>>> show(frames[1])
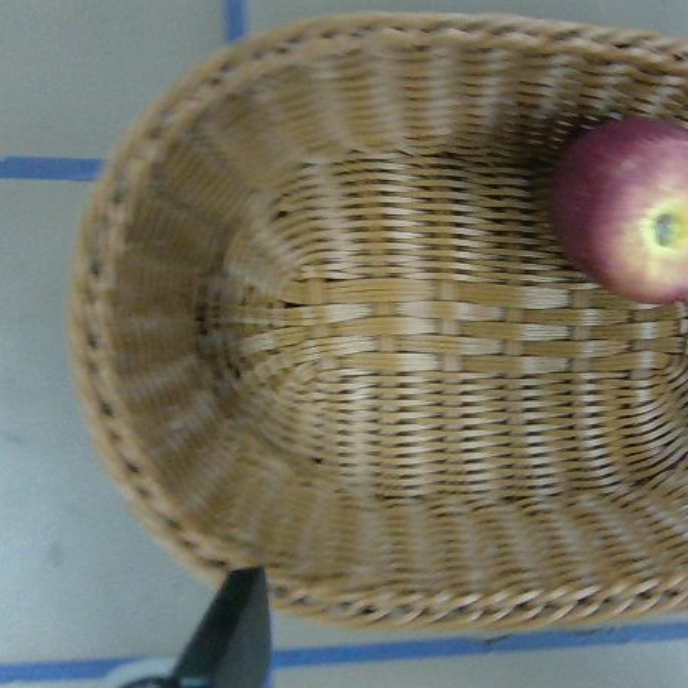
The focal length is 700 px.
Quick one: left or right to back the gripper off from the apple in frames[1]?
Left.

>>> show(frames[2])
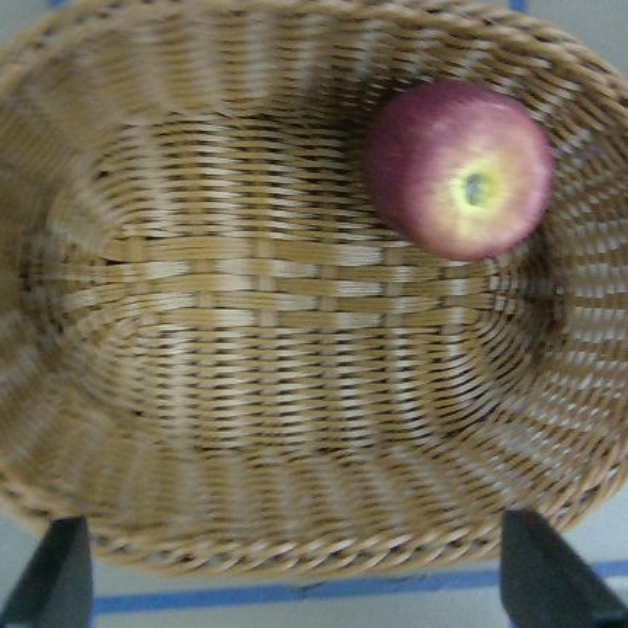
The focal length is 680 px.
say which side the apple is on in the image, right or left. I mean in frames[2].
Right.

